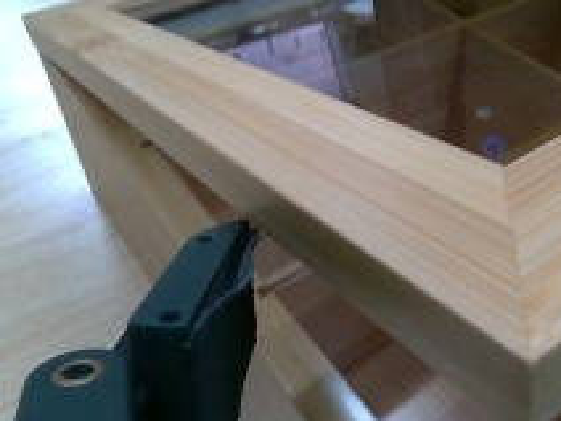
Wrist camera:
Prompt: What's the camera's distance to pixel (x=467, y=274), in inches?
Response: ~2.7 inches.

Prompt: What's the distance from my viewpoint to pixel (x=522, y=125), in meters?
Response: ~0.222 meters.

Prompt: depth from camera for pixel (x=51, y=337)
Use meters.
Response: ~0.225 meters.

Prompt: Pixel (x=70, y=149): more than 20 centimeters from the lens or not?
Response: Yep.

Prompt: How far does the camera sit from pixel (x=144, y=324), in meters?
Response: ~0.072 meters.

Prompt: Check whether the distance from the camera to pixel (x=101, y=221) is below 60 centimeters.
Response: Yep.

